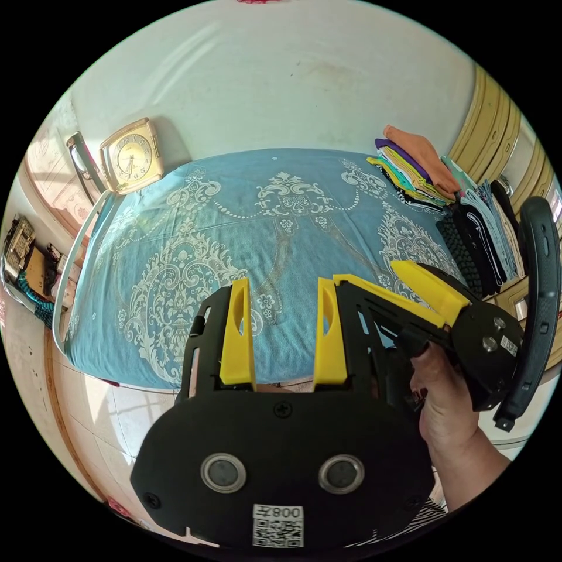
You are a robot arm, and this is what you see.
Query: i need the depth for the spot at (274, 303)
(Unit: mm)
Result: The depth of the spot at (274, 303) is 441 millimetres.
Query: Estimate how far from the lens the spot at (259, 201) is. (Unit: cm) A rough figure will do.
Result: Relative to the camera, the spot at (259, 201) sits at a depth of 60 centimetres.
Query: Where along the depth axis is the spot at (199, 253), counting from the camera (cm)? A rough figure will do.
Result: From where the picture was taken, the spot at (199, 253) is about 50 centimetres away.
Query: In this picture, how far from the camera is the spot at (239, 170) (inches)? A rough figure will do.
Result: The distance between the lens and the spot at (239, 170) is 28 inches.
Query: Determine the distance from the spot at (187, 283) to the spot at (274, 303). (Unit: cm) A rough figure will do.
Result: Straight-line distance, the spot at (187, 283) to the spot at (274, 303): 28 centimetres.
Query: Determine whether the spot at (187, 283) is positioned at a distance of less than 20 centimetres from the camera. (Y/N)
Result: N.
